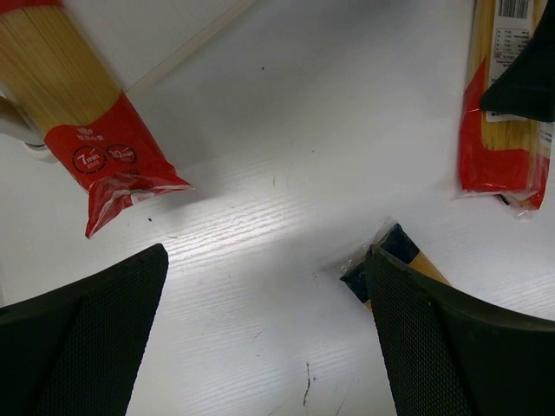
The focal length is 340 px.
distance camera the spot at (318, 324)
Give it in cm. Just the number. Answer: 33.2
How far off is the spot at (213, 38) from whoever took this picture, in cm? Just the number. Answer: 35.5
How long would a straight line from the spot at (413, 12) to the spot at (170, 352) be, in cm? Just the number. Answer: 42.9
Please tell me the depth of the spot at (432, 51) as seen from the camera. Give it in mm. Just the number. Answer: 355
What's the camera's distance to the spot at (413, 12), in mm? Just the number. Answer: 358
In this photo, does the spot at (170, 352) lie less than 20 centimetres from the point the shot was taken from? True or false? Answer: False.
